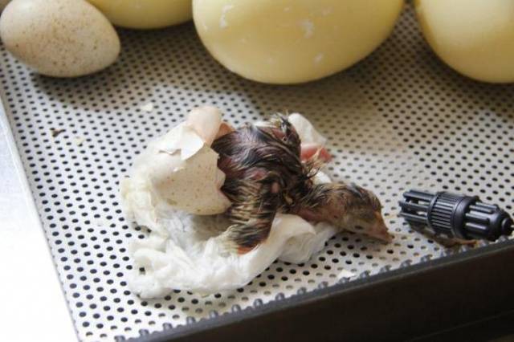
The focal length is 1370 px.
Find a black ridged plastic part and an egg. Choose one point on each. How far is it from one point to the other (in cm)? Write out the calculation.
Black ridged plastic part: pixel (455, 215), depth ≈ 62.2 cm
Egg: pixel (177, 173), depth ≈ 60.3 cm
Offset in the image plane ≈ 12.6 cm
Depth offset = 62.2 − 60.3 = 1.9 cm
Straight-line distance = √(offset in the image plane² + depth offset²) = √(12.6² + 1.9²) = 12.7 cm
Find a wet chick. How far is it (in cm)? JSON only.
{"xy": [284, 187], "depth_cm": 62.1}
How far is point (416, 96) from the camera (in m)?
0.729
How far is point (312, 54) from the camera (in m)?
0.688
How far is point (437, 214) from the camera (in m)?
0.629
